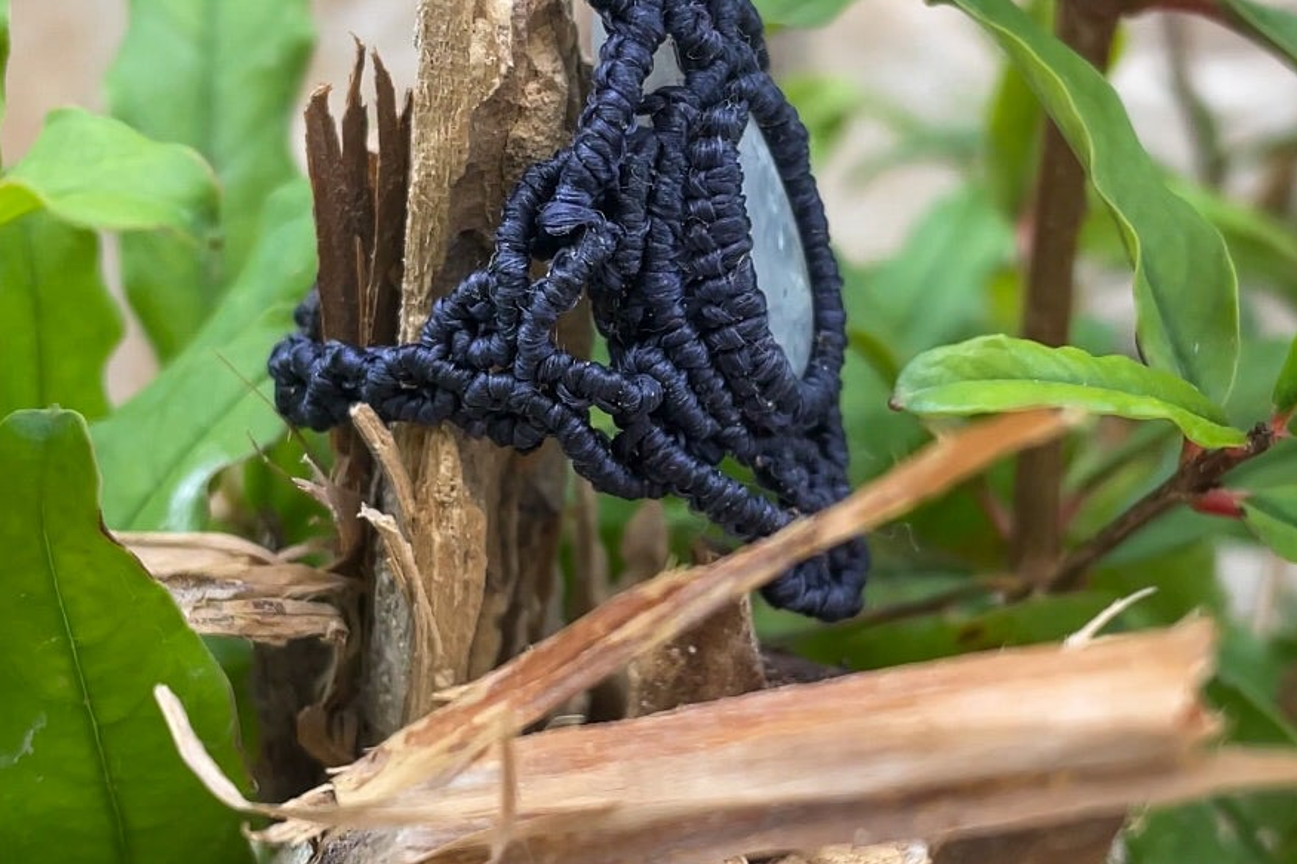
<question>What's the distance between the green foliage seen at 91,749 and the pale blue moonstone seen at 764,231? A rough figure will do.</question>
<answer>62mm</answer>
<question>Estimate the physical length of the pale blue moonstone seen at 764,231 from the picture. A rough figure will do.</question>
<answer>26mm</answer>
